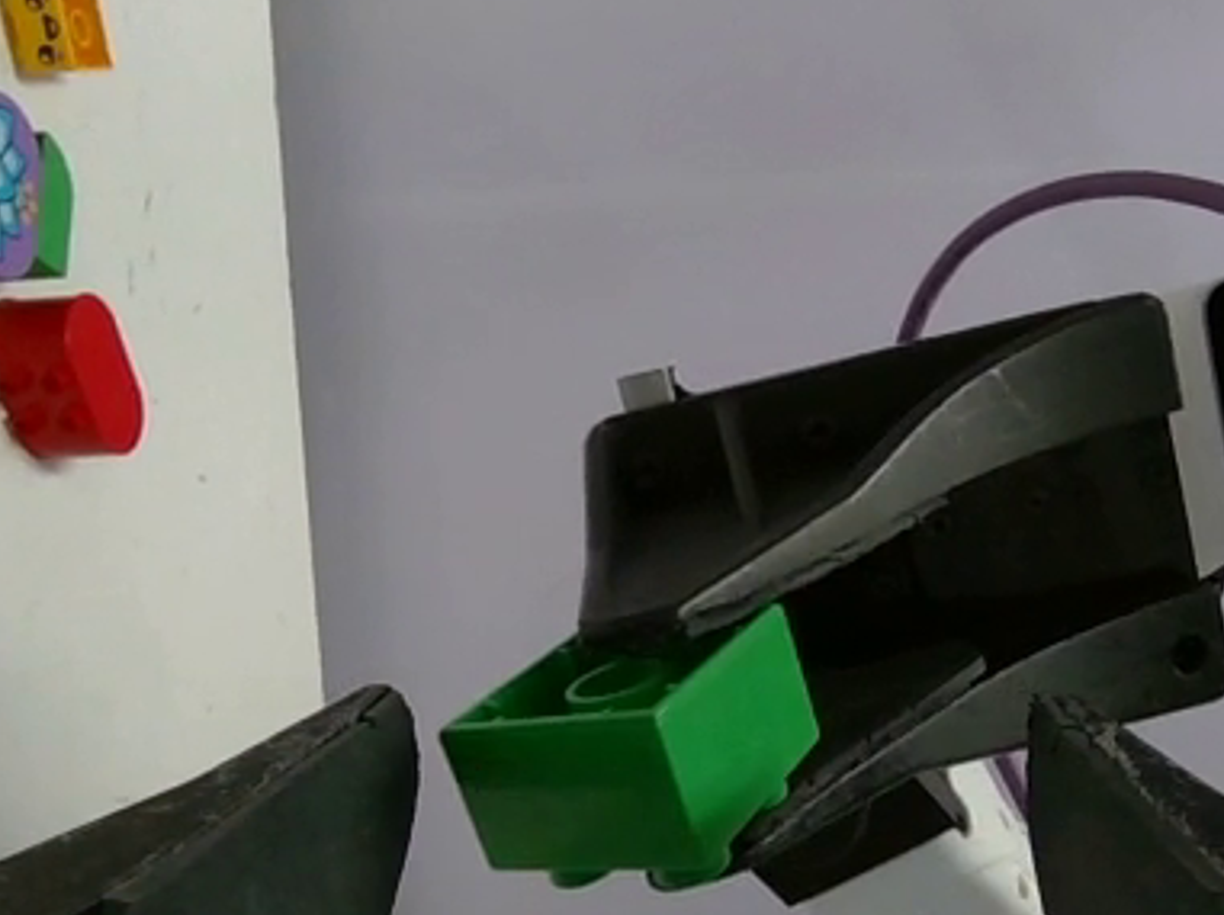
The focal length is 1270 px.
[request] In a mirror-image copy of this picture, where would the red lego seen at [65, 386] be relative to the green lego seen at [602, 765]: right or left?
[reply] right
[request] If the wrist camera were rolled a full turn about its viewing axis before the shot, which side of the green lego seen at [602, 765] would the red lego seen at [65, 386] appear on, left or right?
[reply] left
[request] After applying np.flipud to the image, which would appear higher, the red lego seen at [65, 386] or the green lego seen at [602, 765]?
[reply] the green lego
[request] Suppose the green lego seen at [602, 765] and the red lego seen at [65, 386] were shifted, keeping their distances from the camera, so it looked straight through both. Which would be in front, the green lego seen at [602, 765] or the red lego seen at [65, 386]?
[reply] the green lego
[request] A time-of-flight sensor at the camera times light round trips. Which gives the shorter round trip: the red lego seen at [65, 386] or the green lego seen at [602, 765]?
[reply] the green lego
